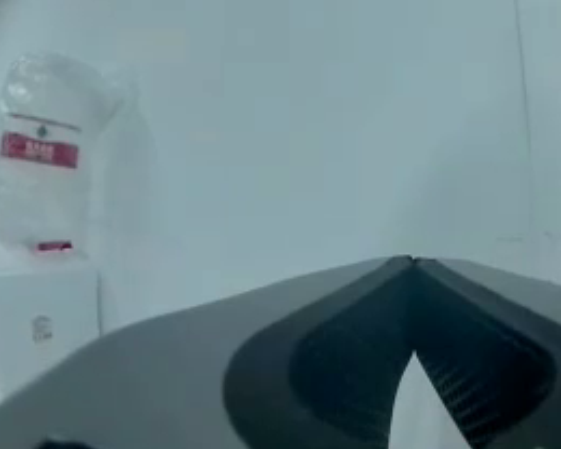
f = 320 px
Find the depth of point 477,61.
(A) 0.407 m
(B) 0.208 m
(A) 0.407 m

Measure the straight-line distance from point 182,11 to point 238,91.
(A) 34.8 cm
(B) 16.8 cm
(A) 34.8 cm

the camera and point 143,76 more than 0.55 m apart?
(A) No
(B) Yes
(B) Yes

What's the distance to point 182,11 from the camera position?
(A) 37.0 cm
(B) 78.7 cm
(B) 78.7 cm

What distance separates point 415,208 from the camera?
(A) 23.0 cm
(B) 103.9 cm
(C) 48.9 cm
(C) 48.9 cm

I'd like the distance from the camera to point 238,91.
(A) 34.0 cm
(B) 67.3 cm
(B) 67.3 cm

